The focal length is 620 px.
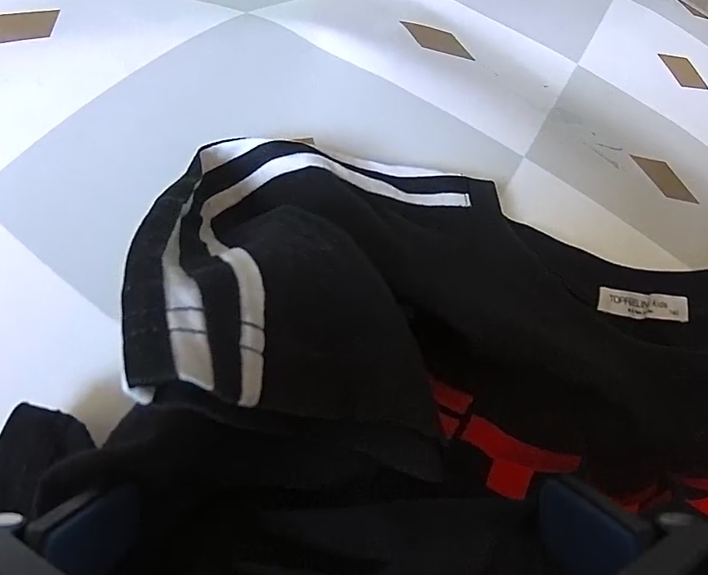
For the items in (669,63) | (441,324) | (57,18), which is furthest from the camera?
(669,63)

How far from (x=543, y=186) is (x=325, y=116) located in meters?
0.109

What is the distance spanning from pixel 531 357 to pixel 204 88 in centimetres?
18.7

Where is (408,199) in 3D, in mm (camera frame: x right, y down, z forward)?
(21, -33, 230)

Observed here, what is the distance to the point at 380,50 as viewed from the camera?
328 millimetres

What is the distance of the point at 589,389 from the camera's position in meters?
0.199

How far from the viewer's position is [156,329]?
0.131 m

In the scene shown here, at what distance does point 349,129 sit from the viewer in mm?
282

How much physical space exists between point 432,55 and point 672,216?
167mm

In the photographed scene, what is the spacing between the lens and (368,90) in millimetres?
301

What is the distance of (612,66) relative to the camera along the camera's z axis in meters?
0.434

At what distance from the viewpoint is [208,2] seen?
1.081 ft

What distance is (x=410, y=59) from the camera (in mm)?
332

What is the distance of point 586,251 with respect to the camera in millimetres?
267

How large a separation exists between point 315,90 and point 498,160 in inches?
3.73

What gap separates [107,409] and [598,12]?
512 mm

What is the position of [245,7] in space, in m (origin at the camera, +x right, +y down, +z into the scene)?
(-0.062, -0.164, 0.332)

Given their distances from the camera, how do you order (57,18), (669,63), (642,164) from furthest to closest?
1. (669,63)
2. (642,164)
3. (57,18)

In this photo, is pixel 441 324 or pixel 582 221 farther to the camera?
pixel 582 221

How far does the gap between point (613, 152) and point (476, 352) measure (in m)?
0.214

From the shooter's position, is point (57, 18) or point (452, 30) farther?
point (452, 30)

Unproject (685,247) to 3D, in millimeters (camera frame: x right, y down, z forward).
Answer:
(177, -24, 298)

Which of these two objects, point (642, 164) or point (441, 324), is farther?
point (642, 164)
